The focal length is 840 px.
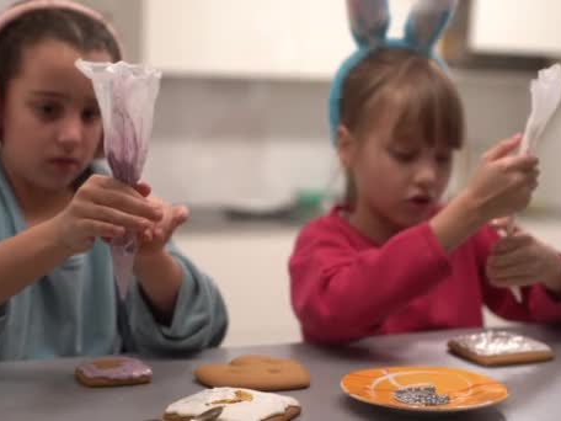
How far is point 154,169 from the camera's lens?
2.88 metres

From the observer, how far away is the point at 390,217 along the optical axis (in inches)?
53.2

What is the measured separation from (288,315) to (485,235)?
1.24 m

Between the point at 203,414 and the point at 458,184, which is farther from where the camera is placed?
the point at 458,184

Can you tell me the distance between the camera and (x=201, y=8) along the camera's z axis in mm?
2507

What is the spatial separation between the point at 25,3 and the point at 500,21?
202 cm

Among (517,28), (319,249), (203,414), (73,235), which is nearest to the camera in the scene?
(203,414)

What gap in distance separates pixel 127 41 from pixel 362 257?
1602mm

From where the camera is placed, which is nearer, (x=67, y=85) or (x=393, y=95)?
(x=67, y=85)

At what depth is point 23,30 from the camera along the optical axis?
3.88 feet

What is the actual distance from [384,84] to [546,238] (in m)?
1.68

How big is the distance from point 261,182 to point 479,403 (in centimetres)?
231

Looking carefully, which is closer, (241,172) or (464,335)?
(464,335)

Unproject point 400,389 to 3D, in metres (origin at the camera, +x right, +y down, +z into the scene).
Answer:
(0.12, 0.17, 0.81)

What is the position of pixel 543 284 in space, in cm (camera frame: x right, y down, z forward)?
(38, 11, 121)

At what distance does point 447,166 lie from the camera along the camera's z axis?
1.34 meters

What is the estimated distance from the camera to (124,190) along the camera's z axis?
2.61ft

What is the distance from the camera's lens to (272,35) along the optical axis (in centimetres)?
261

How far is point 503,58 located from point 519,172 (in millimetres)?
2365

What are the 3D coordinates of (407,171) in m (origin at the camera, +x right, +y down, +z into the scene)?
(0.20, -0.06, 1.30)

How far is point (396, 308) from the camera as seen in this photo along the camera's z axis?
1087 millimetres

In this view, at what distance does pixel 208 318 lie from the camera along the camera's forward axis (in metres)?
1.04

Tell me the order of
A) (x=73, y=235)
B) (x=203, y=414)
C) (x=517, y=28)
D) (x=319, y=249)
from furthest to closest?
(x=517, y=28), (x=319, y=249), (x=73, y=235), (x=203, y=414)
